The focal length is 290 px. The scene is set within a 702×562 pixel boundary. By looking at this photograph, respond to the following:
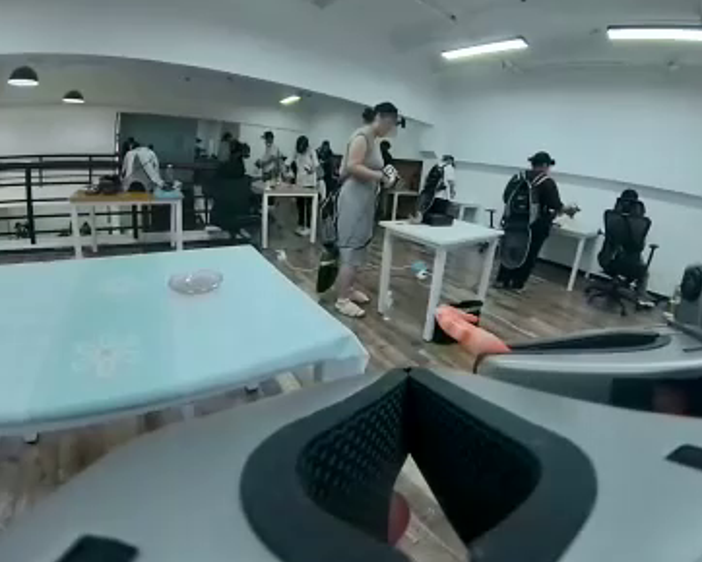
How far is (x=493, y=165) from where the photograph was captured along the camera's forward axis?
13.805 ft

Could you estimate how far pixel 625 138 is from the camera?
8.156 ft

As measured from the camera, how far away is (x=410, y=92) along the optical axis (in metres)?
4.224

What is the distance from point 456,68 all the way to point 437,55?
50.3cm

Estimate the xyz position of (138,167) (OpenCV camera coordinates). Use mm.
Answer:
(-1887, -910, 2225)

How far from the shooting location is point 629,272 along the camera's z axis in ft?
7.787

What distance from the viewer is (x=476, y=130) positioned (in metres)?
4.211

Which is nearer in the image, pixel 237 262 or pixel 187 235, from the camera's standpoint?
pixel 237 262

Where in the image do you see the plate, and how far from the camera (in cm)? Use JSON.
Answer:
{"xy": [194, 283], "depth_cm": 87.3}

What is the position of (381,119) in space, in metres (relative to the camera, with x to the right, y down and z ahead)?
(0.189, -1.149, 1.880)

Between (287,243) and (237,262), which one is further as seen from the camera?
(287,243)

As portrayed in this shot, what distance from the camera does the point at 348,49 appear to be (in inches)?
135.99

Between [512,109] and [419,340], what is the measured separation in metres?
3.984

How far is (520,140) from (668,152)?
83.47 inches

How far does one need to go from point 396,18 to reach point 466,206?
3.114m

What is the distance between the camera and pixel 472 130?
13.982ft

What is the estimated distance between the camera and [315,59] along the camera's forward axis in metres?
3.295

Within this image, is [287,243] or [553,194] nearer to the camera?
[553,194]
